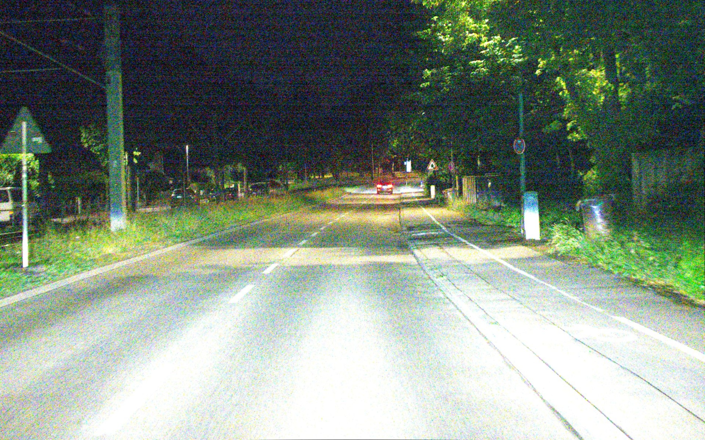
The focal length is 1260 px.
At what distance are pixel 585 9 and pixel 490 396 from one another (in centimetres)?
1534

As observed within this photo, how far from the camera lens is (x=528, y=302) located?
49.5ft

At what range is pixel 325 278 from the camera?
20.8m

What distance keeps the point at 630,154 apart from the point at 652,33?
4877 millimetres

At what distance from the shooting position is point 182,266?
23606 mm

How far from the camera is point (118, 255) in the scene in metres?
25.5

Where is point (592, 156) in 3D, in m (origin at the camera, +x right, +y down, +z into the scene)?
(6.46, -1.57, 33.62)

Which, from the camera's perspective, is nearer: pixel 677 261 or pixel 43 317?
pixel 43 317

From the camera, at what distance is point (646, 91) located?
2772cm

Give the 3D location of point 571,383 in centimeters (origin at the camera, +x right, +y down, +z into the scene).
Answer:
(159, 120, 905)

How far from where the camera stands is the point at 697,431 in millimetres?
7299

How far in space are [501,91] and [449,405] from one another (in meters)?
25.1

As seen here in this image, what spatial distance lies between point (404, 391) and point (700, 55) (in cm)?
1840

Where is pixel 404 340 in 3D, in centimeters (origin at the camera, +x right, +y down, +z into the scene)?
(53, 122, 1240)

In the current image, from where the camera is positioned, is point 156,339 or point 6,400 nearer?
point 6,400

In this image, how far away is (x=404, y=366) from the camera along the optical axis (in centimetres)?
1079

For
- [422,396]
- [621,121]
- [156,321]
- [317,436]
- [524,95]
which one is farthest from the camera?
[524,95]

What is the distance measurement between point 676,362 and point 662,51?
15.9m

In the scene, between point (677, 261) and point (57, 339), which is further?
point (677, 261)

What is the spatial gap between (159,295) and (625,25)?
10917mm

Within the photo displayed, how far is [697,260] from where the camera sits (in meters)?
14.9

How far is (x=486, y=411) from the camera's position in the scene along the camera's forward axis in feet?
28.2

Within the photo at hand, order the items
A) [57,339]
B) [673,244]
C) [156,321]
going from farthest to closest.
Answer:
[673,244]
[156,321]
[57,339]
